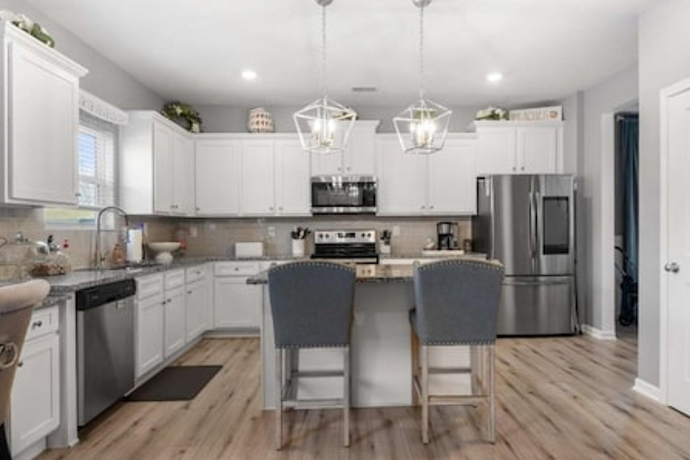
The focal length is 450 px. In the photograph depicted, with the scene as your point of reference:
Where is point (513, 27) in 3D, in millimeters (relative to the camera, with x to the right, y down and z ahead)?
(1271, -1567, 3716)

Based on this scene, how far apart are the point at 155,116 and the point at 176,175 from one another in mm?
713

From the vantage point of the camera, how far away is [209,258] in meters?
4.98

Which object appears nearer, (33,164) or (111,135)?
(33,164)

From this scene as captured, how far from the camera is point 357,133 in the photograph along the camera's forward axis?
5.50 m

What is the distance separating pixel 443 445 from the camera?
2544 mm

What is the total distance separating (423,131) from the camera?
2.91 m

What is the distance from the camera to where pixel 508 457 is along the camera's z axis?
2.44 metres

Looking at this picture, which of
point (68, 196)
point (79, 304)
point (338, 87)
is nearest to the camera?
point (79, 304)

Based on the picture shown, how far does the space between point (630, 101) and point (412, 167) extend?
2.16 metres

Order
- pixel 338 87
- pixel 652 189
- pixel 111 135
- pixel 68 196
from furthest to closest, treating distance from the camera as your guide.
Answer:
1. pixel 338 87
2. pixel 111 135
3. pixel 652 189
4. pixel 68 196

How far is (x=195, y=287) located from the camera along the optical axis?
450cm

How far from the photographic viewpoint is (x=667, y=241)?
3.29 metres

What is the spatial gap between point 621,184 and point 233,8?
5551 mm

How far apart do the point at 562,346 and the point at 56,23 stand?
5407 mm

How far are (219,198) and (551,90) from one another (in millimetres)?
3986

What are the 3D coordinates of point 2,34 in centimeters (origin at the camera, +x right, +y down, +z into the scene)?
(-184, -105, 221)

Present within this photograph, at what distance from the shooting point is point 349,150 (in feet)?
18.0

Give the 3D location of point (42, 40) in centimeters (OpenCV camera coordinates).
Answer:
(-184, -115, 253)

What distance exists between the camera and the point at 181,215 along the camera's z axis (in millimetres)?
4868

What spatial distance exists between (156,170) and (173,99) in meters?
1.44

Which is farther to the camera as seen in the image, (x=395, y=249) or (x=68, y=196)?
(x=395, y=249)
